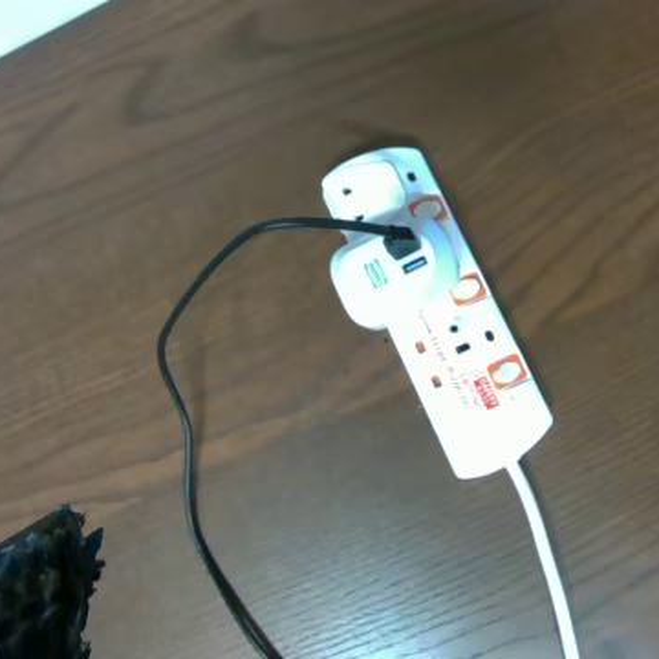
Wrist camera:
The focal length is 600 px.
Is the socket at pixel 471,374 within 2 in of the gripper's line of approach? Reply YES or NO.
NO
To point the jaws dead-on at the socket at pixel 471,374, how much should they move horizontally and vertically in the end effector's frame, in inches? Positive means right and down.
2.4, 3.9
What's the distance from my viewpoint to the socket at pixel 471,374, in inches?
13.7
